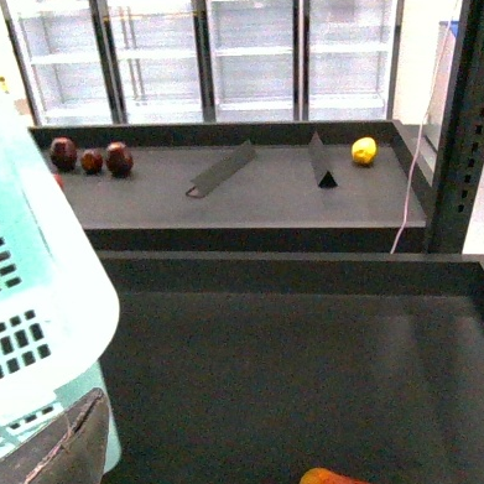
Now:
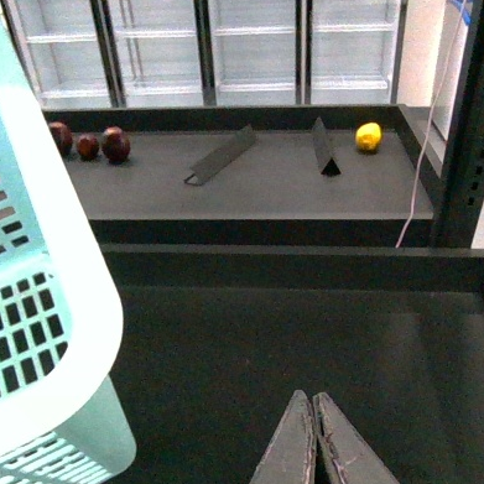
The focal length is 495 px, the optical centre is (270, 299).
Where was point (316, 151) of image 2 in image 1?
[313, 165]
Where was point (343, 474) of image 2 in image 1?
on the gripper
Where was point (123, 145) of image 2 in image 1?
[125, 160]
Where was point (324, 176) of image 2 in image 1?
[321, 188]
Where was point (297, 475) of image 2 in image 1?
on the gripper
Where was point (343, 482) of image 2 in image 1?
on the gripper
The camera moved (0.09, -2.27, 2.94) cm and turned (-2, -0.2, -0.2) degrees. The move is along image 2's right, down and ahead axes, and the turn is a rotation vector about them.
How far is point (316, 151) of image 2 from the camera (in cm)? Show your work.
In image 1: (313, 165)
Lens distortion: small
Corrected for the turn = (313, 165) rotated by (2, 0.2, 0.2) degrees = (316, 146)
Parallax in y = 146 - 151 = -5 px, too small to triangulate
Estimated depth ~ 128.8 cm
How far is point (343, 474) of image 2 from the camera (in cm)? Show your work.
In image 1: it moves with the camera, so can't triangulate
Estimated depth ~ 7.4 cm
